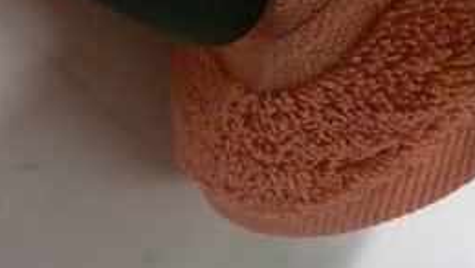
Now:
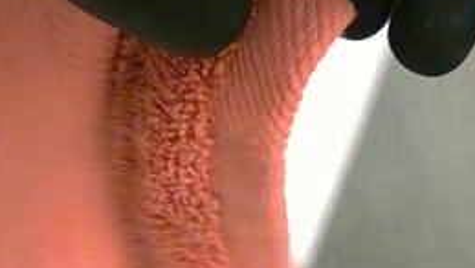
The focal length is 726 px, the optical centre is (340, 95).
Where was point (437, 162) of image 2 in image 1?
out of view
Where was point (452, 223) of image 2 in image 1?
out of view
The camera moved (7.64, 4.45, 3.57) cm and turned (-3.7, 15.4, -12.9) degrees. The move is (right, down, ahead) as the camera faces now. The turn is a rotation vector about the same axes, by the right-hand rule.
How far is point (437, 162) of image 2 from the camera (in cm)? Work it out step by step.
Match in image 1: out of view, so can't triangulate
Depth ≈ 80.9 cm
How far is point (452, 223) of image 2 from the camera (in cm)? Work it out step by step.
Match in image 1: out of view, so can't triangulate
Depth ≈ 84.7 cm
